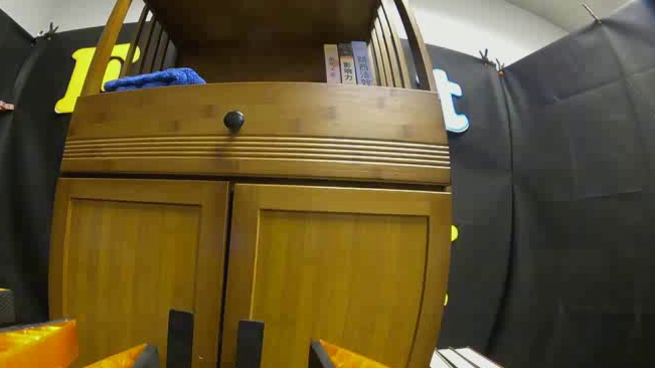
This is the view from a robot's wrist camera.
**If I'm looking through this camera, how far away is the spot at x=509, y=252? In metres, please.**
1.067m

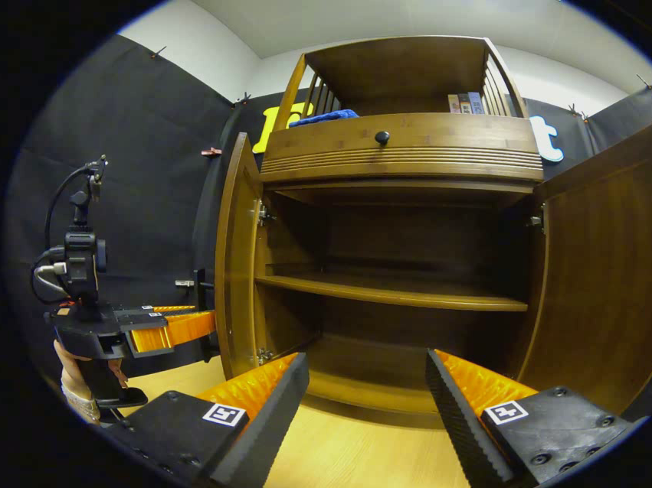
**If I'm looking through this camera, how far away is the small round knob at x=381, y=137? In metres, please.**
0.394m

